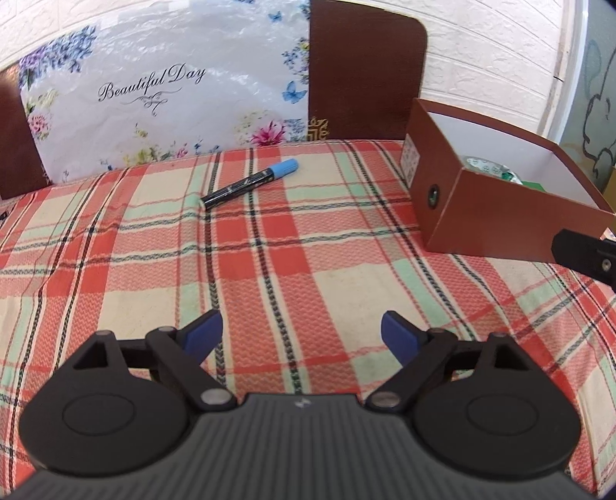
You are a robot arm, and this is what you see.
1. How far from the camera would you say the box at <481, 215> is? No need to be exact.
23 centimeters.
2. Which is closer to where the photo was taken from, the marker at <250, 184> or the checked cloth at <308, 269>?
The checked cloth, I think.
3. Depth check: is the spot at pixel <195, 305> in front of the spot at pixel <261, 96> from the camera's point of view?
yes
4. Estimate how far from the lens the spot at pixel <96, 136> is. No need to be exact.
The camera is 35 centimeters from the spot at pixel <96, 136>.
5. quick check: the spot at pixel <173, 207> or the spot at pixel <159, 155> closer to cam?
The closer one is the spot at pixel <173, 207>.
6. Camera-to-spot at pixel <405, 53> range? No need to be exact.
Maybe 37 centimeters.
